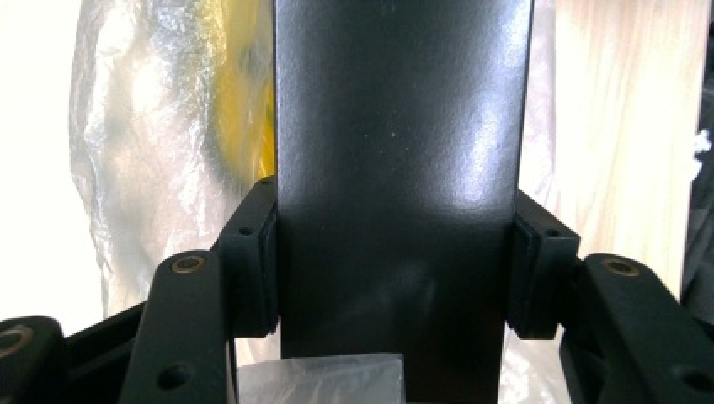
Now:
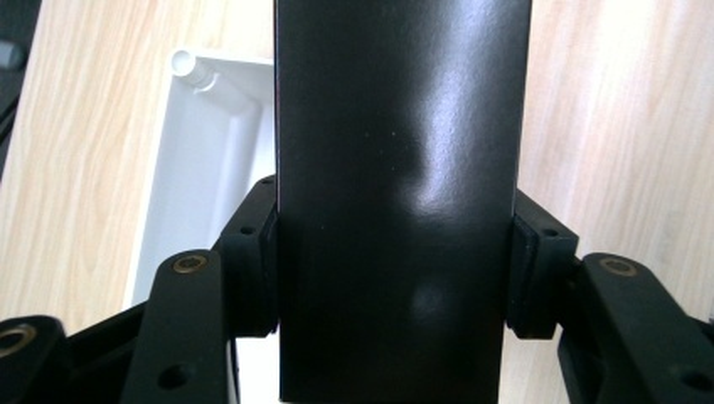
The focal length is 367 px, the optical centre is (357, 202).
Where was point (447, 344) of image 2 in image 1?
moved
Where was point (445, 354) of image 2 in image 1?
moved
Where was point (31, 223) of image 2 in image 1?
out of view
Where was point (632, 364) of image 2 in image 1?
on the gripper
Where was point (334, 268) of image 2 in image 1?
moved
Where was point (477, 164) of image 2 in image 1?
moved
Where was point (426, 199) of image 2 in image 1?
moved
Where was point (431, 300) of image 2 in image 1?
moved
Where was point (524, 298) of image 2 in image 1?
on the gripper
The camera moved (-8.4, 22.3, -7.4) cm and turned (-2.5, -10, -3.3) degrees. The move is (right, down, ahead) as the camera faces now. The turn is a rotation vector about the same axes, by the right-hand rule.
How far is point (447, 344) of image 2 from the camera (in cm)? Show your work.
In image 1: it moved, so can't triangulate
Estimated depth ≈ 9.0 cm
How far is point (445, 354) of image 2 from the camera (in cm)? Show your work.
In image 1: it moved, so can't triangulate
Estimated depth ≈ 9.0 cm
